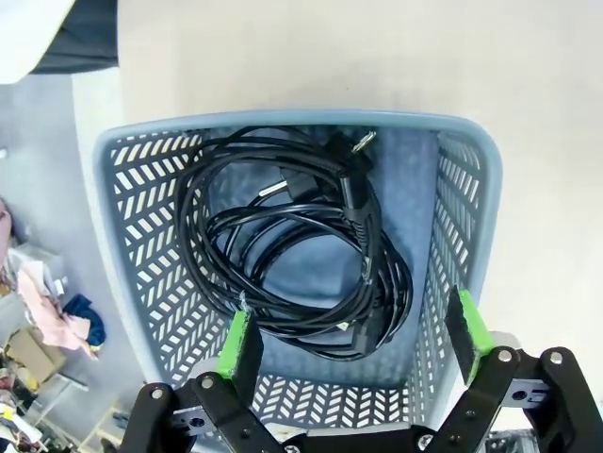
<question>Estimate the depth separation of the point at (116, 310) relative to the point at (495, 189).
(A) 3.449 m (B) 6.713 m (C) 1.772 m</question>
<answer>(C) 1.772 m</answer>
<question>Can you tell how far the point at (115, 330) is from the camera?
(A) 7.271 m (B) 3.810 m (C) 1.997 m (D) 13.874 m</question>
<answer>(C) 1.997 m</answer>
<question>how far is it the point at (116, 310) to the point at (495, 189)
(A) 0.359 m (B) 2.235 m (C) 0.661 m (D) 1.215 m</question>
<answer>(B) 2.235 m</answer>
<question>What's the camera's distance to the point at (357, 158)?
(A) 0.118 m (B) 0.237 m</question>
<answer>(B) 0.237 m</answer>
<question>What's the range from the camera to the point at (301, 334)?
(A) 0.319 m (B) 0.035 m (C) 0.073 m (D) 0.153 m</question>
<answer>(A) 0.319 m</answer>
<question>distance camera the point at (155, 64)
(A) 0.386 m (B) 0.275 m</question>
<answer>(B) 0.275 m</answer>
<question>How far from the camera would you say the point at (414, 125) is?
(A) 0.216 m (B) 0.132 m</question>
<answer>(B) 0.132 m</answer>
<question>Quick check: how far is the point at (301, 334) from the point at (357, 158)?
(A) 0.303 m (B) 0.176 m</question>
<answer>(B) 0.176 m</answer>
